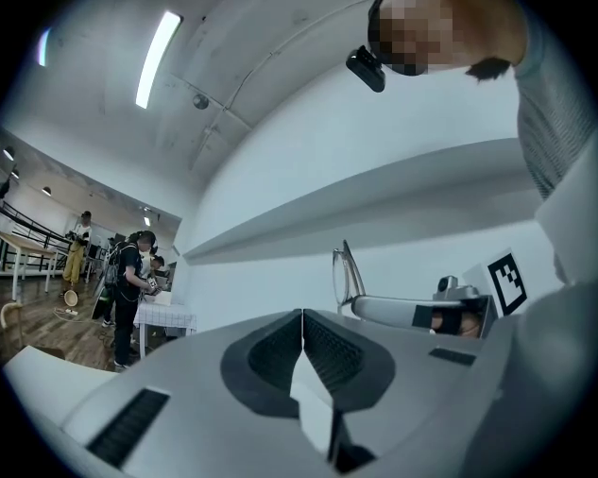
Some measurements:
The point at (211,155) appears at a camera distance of 196.8 cm.
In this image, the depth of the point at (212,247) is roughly 124.2 cm.
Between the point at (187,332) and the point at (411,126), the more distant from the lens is the point at (187,332).
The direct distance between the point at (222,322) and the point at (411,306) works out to 114.2 cm.
